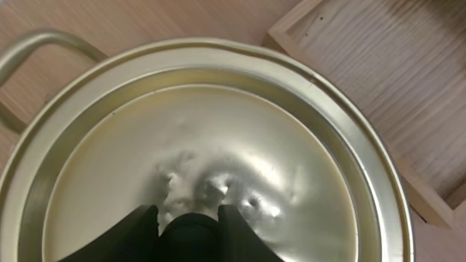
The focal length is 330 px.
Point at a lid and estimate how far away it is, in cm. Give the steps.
Location: (180, 126)
Opposite edges: (14, 152), (404, 201)
Apparent size = √((404 - 14)² + (201 - 152)²) = 393 px
Actual size ≈ 16.4 cm
Distance = focal length · actual size / apparent size = 330 · 16.4 / 393 = 13.8 cm
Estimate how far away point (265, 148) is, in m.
0.144
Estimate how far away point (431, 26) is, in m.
0.219
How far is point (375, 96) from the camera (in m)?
0.215
